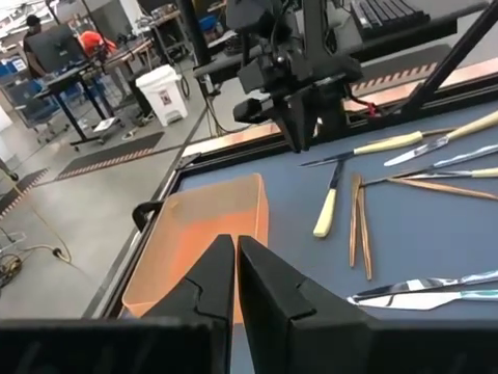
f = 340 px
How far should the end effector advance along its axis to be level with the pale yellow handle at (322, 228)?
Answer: 34.0 cm
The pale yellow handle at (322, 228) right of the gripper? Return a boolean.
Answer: True
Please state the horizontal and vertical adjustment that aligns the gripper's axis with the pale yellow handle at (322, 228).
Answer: 15.8 cm right and 16.1 cm down
